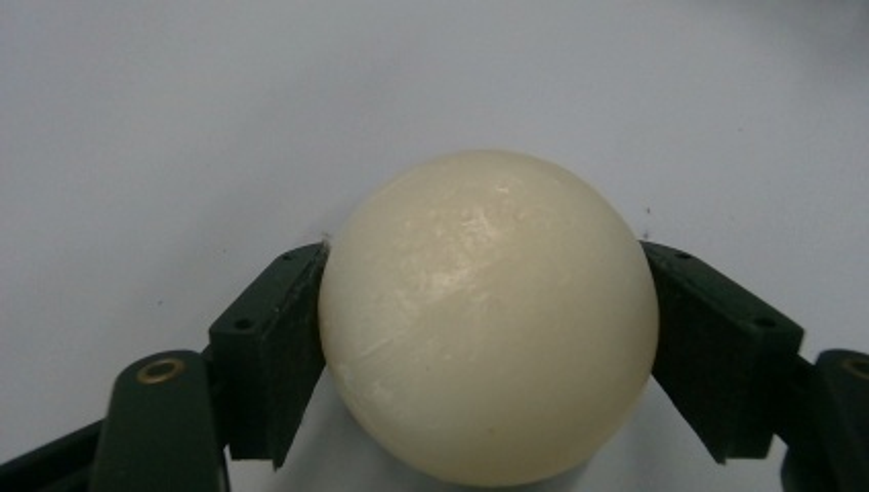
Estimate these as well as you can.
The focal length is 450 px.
### How far should the jaws open to grab the cream-white ball?
(A) 3.9 cm (B) 6.0 cm
B

### How much distance separates the camera from the cream-white ball?
(A) 7.0 cm (B) 12.2 cm (C) 4.1 cm
A

